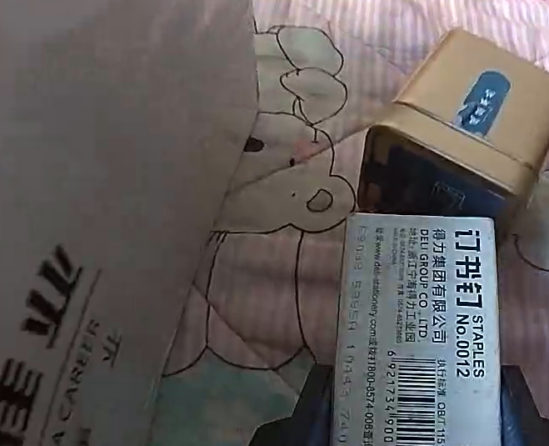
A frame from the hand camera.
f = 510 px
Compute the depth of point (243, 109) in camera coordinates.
About 17.0 centimeters from the camera.
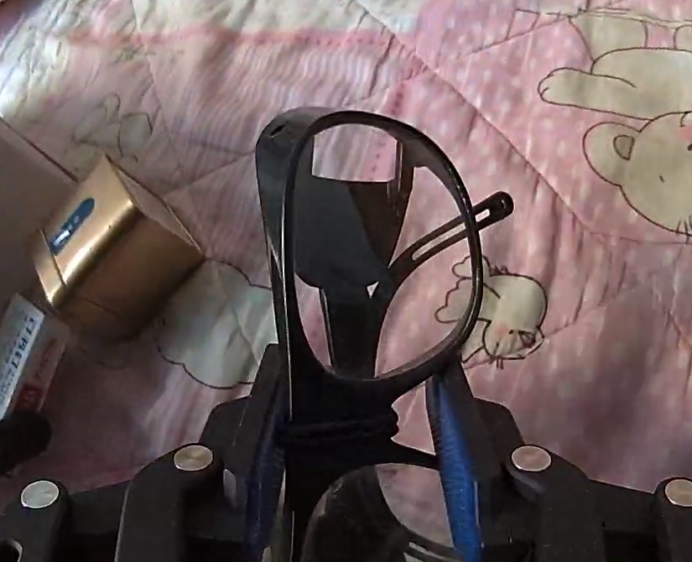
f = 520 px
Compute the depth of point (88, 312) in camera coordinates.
About 18.0 centimeters from the camera.
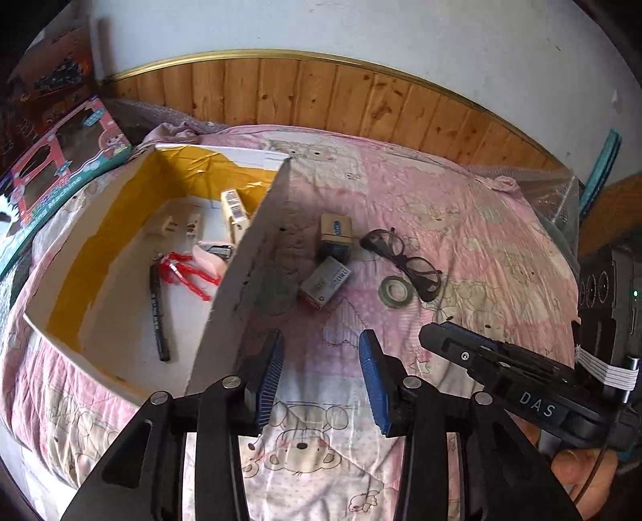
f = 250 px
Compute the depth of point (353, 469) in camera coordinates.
About 19.4 centimeters from the camera.
